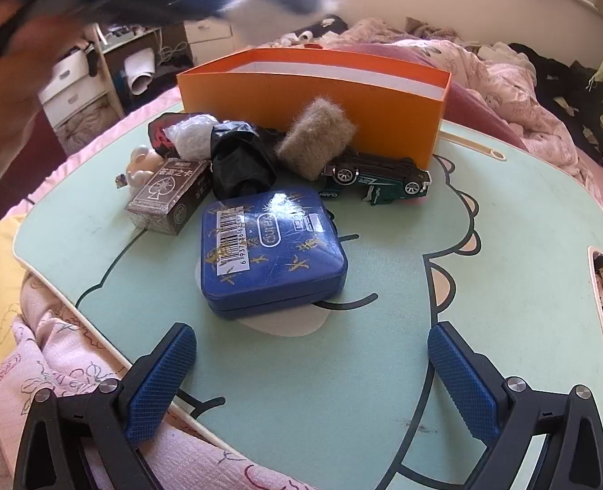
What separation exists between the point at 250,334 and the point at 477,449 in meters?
0.121

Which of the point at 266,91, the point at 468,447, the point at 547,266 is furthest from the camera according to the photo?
the point at 266,91

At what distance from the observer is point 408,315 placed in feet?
0.421

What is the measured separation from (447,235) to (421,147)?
68mm

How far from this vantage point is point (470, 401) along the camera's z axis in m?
0.071

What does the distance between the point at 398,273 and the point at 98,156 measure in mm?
351

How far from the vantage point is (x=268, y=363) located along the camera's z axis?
0.115 m

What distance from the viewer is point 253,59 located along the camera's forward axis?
1.006ft

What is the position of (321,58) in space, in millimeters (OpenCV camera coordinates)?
(22, -227, 280)

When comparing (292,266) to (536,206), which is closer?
(292,266)

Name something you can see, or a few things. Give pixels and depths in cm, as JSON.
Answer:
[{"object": "card box", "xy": [172, 196], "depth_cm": 16.1}, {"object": "worktop", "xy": [514, 300], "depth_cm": 12.5}, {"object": "green toy car", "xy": [380, 178], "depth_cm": 16.6}, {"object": "blue tin", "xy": [271, 246], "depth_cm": 12.9}, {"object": "brown fluffy scrunchie", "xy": [316, 142], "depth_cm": 16.6}]

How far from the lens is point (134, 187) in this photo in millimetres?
184

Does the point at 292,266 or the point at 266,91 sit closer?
the point at 292,266

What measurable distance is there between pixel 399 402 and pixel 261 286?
7.9 centimetres

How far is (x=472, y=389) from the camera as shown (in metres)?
0.071

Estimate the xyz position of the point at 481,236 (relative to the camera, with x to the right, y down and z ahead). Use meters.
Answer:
(0.121, -0.005, 0.158)

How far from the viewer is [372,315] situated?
129 mm

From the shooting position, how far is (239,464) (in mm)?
77
